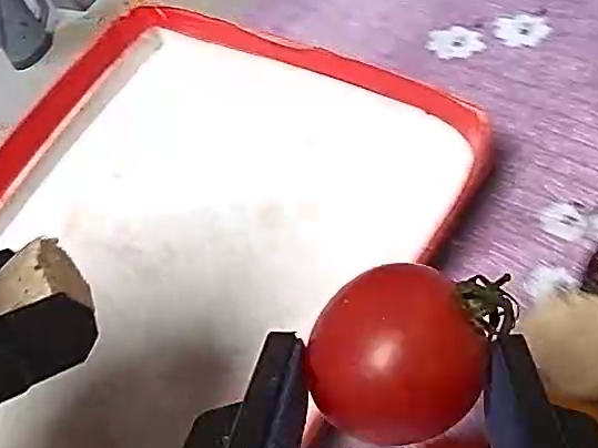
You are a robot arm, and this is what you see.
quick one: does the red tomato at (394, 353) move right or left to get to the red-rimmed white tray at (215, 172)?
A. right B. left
B

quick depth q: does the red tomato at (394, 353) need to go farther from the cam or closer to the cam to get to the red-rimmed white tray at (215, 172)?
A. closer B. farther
B

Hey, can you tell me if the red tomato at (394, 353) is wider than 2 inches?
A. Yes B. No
B

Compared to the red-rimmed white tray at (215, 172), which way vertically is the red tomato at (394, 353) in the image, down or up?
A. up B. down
B

